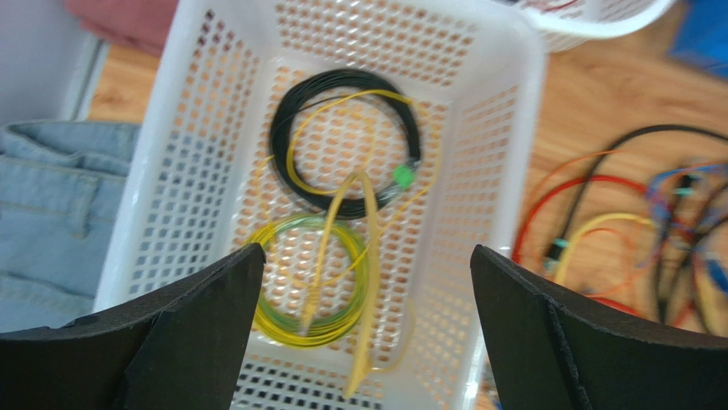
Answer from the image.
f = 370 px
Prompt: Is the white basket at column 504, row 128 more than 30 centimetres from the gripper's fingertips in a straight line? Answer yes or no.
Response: No

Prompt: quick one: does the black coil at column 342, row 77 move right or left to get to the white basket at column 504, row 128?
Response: Right

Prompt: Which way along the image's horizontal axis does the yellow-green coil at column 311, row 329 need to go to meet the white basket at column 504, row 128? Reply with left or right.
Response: Right

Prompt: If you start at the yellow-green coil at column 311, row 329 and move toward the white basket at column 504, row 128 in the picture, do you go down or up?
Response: Up

